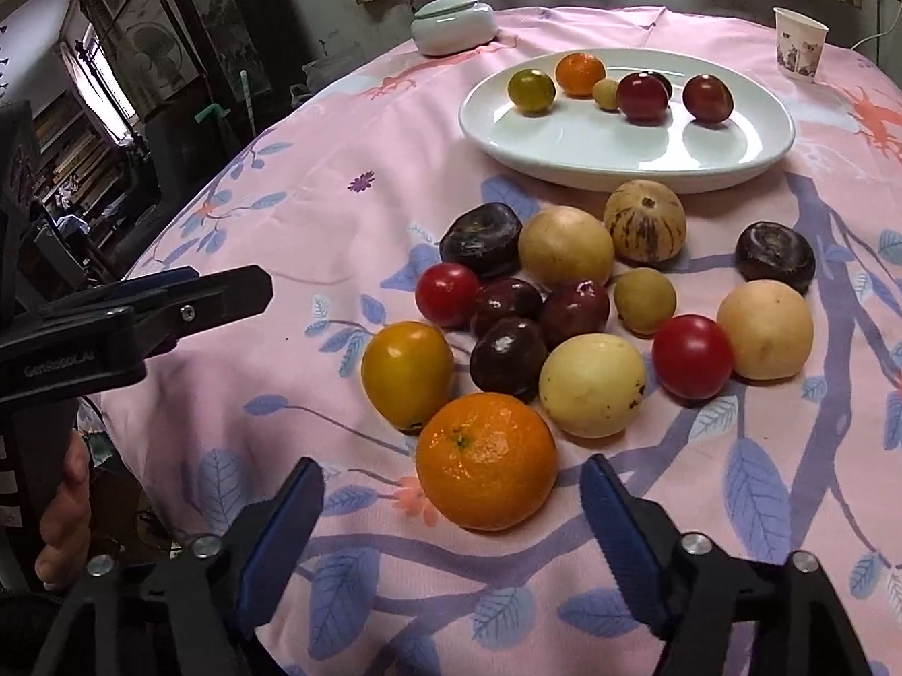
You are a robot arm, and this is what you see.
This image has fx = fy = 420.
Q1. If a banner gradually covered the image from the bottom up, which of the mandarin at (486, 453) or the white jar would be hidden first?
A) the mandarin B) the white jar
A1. A) the mandarin

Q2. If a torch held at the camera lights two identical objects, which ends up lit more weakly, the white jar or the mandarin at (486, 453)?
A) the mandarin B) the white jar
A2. B) the white jar

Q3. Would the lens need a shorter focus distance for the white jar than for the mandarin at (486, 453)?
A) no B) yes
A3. A) no

